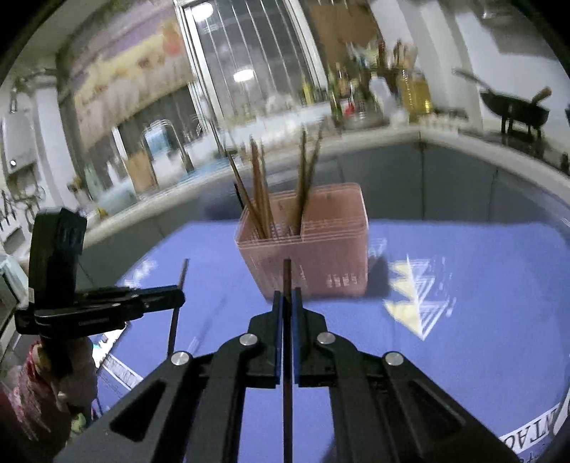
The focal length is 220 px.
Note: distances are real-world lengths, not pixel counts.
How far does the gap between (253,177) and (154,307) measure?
0.236 metres

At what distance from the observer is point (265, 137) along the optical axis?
83.1 cm

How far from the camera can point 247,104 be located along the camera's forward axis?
121.0 cm

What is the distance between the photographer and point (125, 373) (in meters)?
0.240

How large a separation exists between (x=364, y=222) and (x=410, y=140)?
2.293ft

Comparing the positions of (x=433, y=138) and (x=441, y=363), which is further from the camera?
(x=433, y=138)

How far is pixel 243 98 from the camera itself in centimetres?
118.3

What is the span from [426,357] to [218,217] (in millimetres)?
790

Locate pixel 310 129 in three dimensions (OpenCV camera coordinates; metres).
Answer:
(0.094, -0.462, 0.804)

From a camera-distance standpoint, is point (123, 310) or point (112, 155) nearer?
point (123, 310)

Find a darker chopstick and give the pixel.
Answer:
[287,278]

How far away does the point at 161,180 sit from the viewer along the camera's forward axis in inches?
46.72

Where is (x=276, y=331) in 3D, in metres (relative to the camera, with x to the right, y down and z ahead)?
(-0.004, 0.036, 0.084)

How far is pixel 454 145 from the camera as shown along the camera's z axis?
19.71 inches

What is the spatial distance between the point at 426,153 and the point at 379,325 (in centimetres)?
78.2

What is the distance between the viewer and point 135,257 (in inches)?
34.01

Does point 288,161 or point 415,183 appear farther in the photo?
point 415,183

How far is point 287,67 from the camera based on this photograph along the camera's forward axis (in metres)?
1.114
